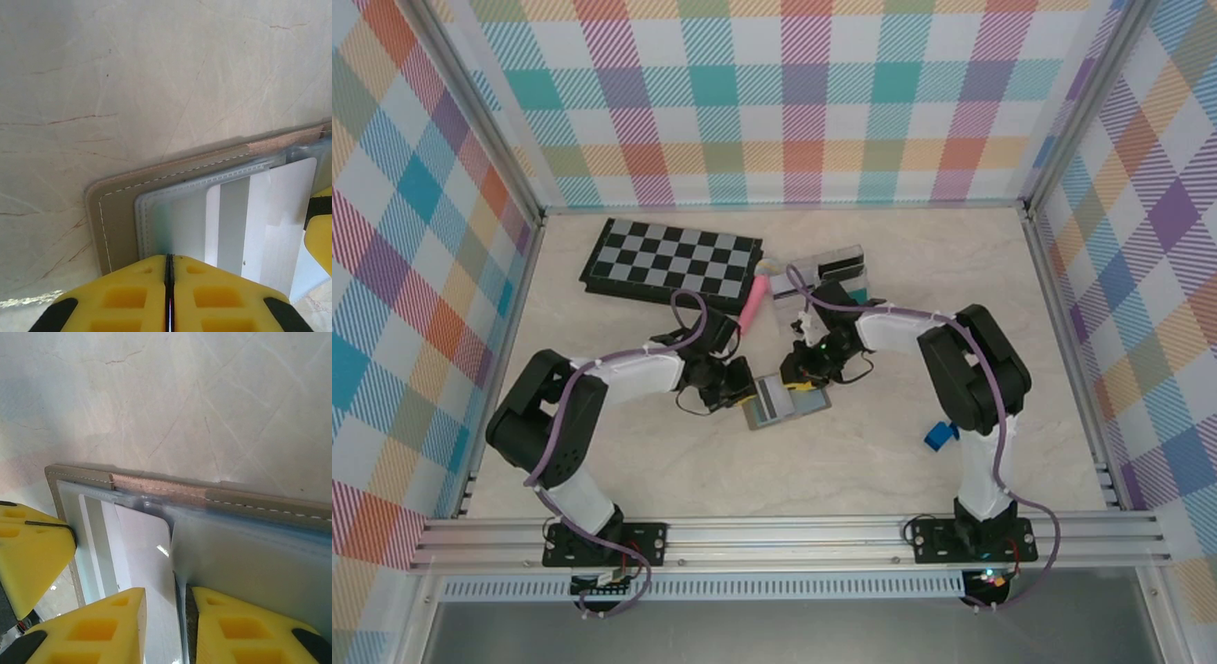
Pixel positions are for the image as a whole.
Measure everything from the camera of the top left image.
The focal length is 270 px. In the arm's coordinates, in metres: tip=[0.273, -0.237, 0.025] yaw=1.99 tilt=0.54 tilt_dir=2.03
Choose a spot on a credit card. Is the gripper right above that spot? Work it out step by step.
Credit card: pixel (275, 207)
Going straight down, the gripper lands at: (156, 252)
Offset right in the picture: about 0.053 m
Offset up in the picture: about 0.007 m
Picture right, in the arm's axes = (cos(yaw), sin(yaw)) = (cos(1.99), sin(1.99)) = (-0.407, 0.913)
Picture up, in the arm's axes = (-sin(yaw), cos(yaw)) = (-0.913, -0.407)
Move = offset right * picture right + offset up * picture up = 0.053 * (-0.407, 0.913) + 0.007 * (-0.913, -0.407) = (-0.028, 0.046) m
Goal = tip + move = (0.273, -0.237) + (-0.028, 0.046) = (0.245, -0.191) m
Distance to move = sqrt((-0.028)^2 + 0.046^2) = 0.054 m
Lined up (within 0.02 m)? 0.054 >= 0.02, so no
